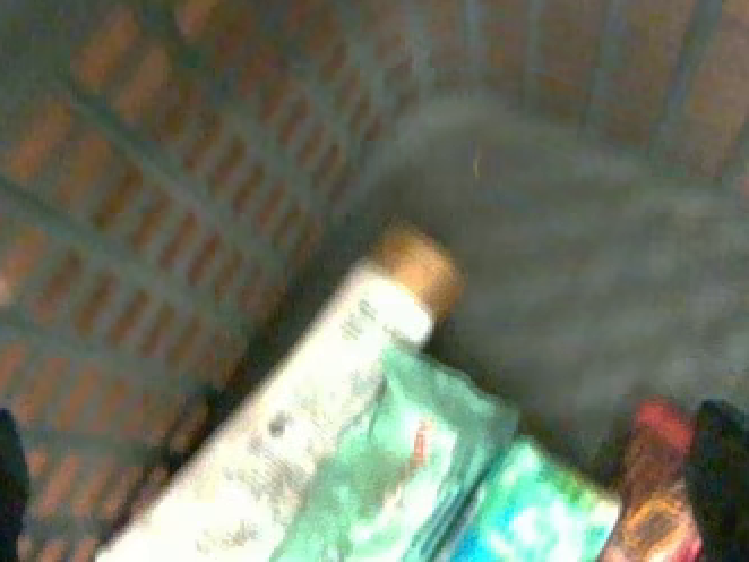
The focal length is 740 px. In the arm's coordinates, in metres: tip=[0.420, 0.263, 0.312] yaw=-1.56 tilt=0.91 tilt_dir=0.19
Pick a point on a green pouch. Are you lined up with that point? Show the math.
Green pouch: pixel (422, 445)
Where the gripper would land if lowered straight down: (480, 505)
Gap right in the image ≈ -0.023 m
Gap up in the image ≈ 0.023 m
Image right, in the arm's axes = (cos(yaw), sin(yaw)) = (cos(-1.56), sin(-1.56)) = (0.011, -1.000)
Image up, in the arm's axes = (-sin(yaw), cos(yaw)) = (1.000, 0.011)
Move = gap right · image right + gap up · image up = -0.023 · (0.011, -1.000) + 0.023 · (1.000, 0.011) = (0.023, 0.023) m
Target = tip + move = (0.420, 0.263) + (0.023, 0.023) = (0.443, 0.286) m
Distance to move = √(0.023² + 0.023²) = 0.033 m
Lined up (within 0.02 m)? 0.033 ≥ 0.02, so no
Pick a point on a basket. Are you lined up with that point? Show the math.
Basket: pixel (627, 121)
Where the gripper would land if lowered straight down: (480, 505)
Gap right in the image ≈ 0.081 m
Gap up in the image ≈ 0.173 m
Image right, in the arm's axes = (cos(yaw), sin(yaw)) = (cos(-1.56), sin(-1.56)) = (0.011, -1.000)
Image up, in the arm's axes = (-sin(yaw), cos(yaw)) = (1.000, 0.011)
Move = gap right · image right + gap up · image up = 0.081 · (0.011, -1.000) + 0.173 · (1.000, 0.011) = (0.174, -0.079) m
Target = tip + move = (0.420, 0.263) + (0.174, -0.079) = (0.594, 0.184) m
Distance to move = √(0.174² + (-0.079)²) = 0.191 m
Lined up (within 0.02 m)? 0.191 ≥ 0.02, so no
